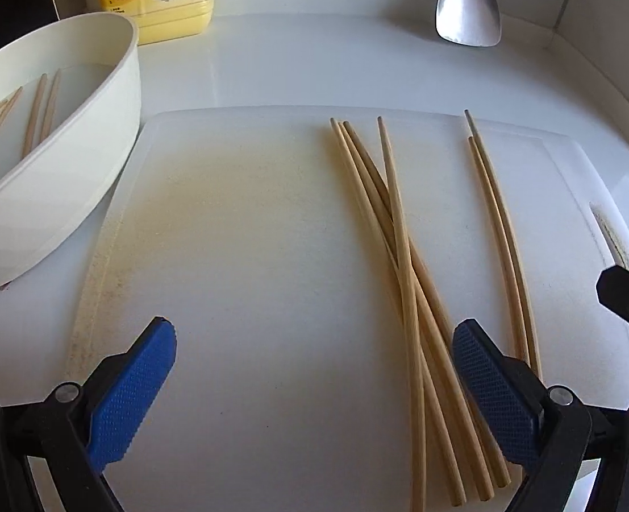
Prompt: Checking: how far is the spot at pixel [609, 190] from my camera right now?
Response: approx. 24.0 centimetres

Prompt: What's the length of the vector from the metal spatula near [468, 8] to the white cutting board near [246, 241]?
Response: approx. 38.8 centimetres

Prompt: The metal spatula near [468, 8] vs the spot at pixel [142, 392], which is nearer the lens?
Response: the spot at pixel [142, 392]

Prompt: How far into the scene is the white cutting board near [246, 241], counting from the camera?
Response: approx. 18.3 centimetres

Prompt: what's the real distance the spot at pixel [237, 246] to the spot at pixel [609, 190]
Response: approx. 33.2 centimetres

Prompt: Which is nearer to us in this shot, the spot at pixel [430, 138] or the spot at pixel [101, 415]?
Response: the spot at pixel [101, 415]

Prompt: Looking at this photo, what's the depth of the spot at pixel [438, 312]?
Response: approx. 16.3 centimetres

